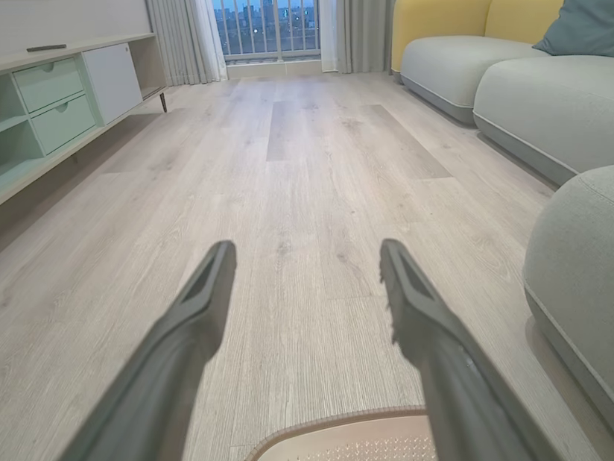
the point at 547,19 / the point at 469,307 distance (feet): 6.2
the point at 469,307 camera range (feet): 2.6
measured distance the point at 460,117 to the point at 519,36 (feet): 2.7
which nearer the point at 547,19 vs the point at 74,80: point at 74,80
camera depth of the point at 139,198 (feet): 4.5
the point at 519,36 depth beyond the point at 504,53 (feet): 1.5
